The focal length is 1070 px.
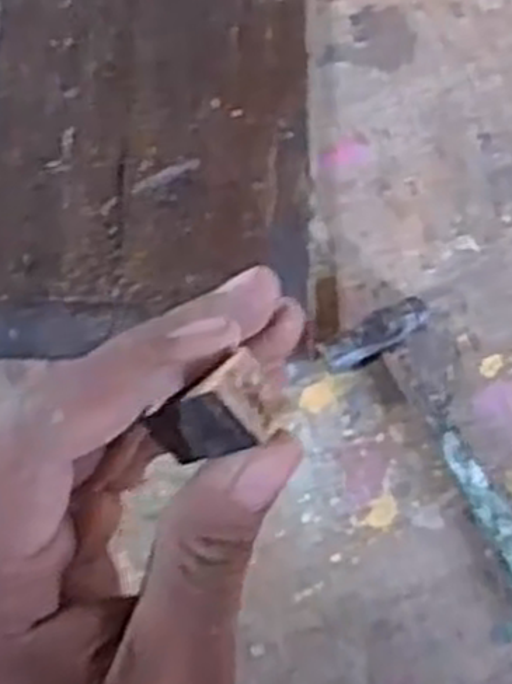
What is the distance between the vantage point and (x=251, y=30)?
2.529ft

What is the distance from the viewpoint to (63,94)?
2.472 feet

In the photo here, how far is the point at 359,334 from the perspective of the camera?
69.4 centimetres

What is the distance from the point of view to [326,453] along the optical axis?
27.51 inches

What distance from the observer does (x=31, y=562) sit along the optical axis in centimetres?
24.5

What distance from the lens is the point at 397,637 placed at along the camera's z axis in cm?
66.9

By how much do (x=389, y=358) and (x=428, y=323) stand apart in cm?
3.7

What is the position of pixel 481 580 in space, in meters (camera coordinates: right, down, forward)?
(0.142, 0.150, 0.676)

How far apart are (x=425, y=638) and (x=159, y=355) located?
1.583 ft

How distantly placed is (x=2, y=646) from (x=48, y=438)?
0.161ft

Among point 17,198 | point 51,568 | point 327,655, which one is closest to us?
point 51,568

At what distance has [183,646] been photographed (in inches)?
10.11

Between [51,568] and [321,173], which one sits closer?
[51,568]

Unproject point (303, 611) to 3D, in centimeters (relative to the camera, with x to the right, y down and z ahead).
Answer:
(3.0, 16.5, 67.1)

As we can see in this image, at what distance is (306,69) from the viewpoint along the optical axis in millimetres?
761

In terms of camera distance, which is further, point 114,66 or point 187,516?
point 114,66

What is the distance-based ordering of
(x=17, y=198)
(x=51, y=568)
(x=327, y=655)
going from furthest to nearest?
(x=17, y=198) → (x=327, y=655) → (x=51, y=568)

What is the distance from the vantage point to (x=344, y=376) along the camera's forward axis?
71.0 centimetres

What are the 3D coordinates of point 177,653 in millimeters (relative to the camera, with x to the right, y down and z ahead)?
(-18, 72, 257)

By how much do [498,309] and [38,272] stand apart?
1.011ft

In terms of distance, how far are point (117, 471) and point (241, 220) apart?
445 mm

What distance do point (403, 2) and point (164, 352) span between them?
0.608 metres

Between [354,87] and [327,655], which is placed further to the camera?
[354,87]
